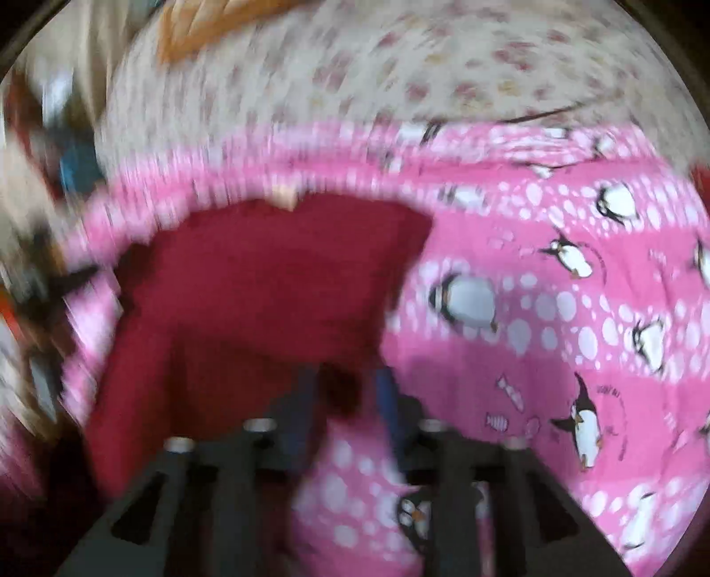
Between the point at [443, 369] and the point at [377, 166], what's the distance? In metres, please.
0.260 metres
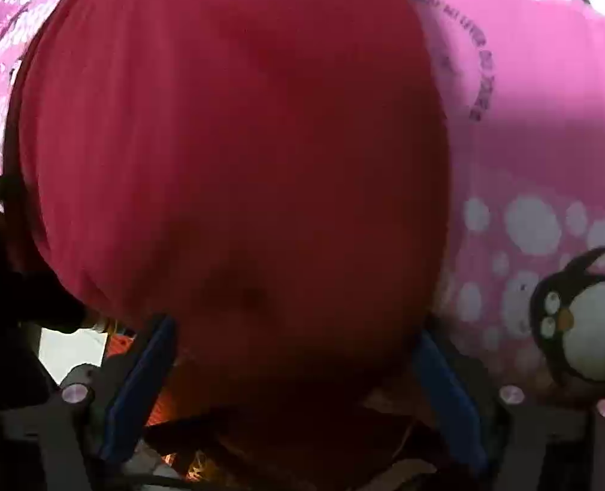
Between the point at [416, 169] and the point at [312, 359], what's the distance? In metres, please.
0.070 metres
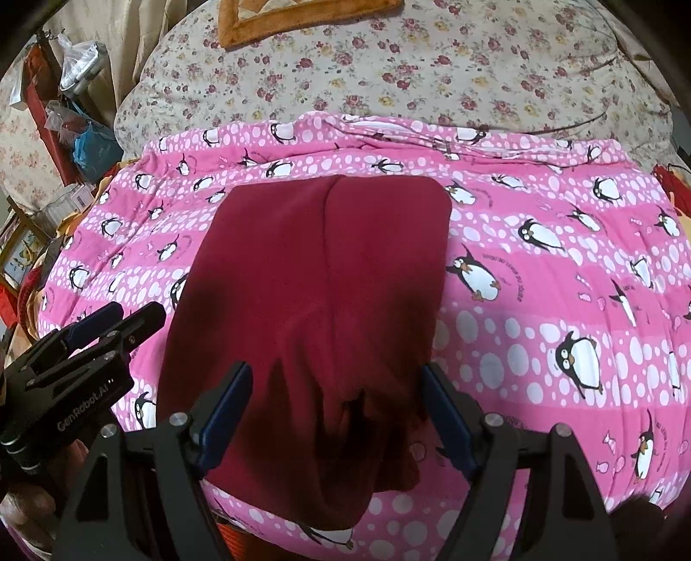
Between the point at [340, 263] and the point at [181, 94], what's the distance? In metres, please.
0.714 metres
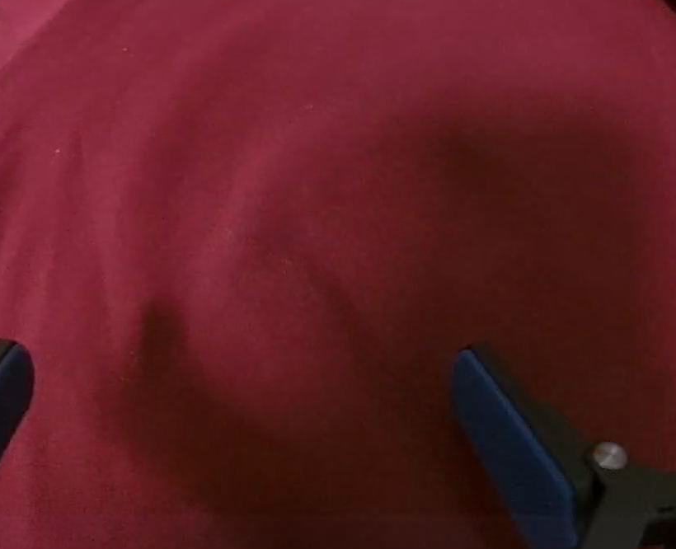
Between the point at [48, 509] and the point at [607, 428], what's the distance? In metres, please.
0.169 metres
